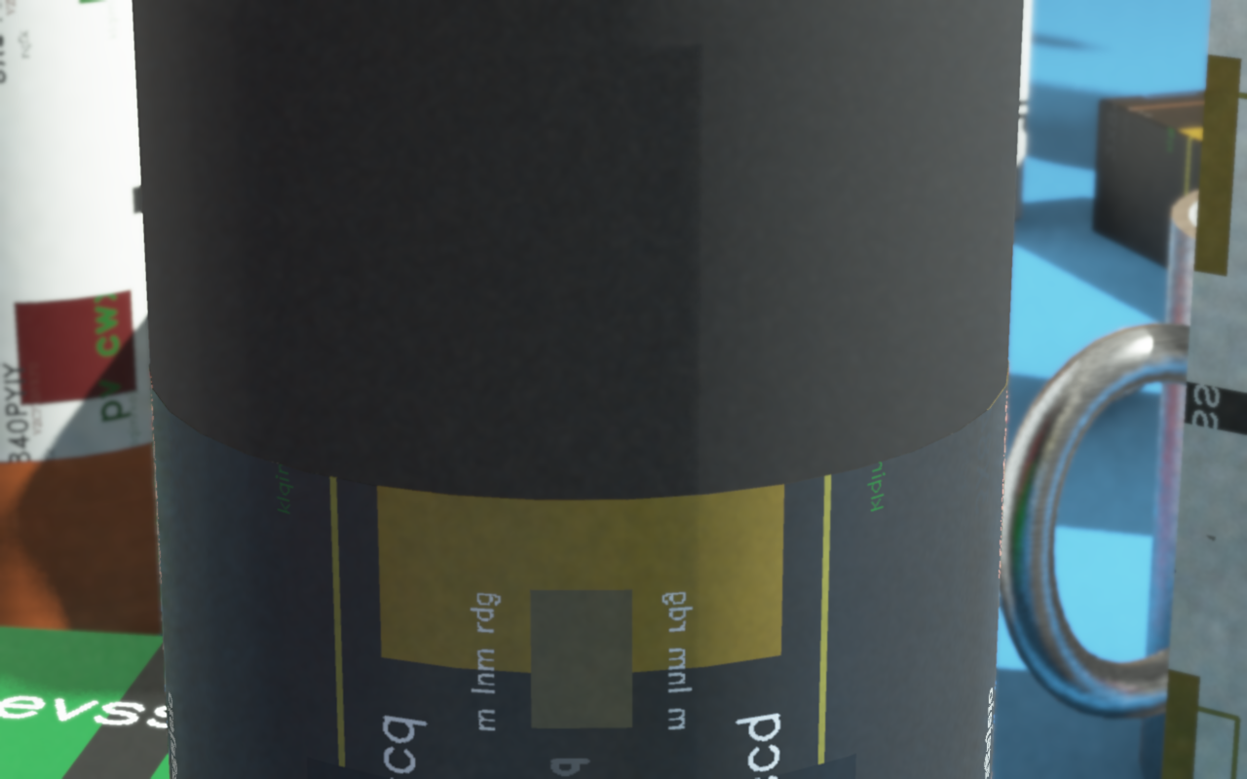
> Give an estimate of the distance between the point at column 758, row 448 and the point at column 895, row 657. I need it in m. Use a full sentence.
In the real scene, the point at column 758, row 448 and the point at column 895, row 657 are separated by 0.025 metres, point to point.
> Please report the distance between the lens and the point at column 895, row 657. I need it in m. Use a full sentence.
The depth at the point at column 895, row 657 is 0.248 metres.
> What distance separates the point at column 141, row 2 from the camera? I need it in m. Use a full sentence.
Seen from the camera, the point at column 141, row 2 lies at a depth of 0.245 metres.
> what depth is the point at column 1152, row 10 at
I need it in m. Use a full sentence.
The distance between the lens and the point at column 1152, row 10 is 1.193 metres.
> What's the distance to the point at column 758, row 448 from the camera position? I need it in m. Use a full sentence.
Measured from the camera, the point at column 758, row 448 is 0.234 metres away.
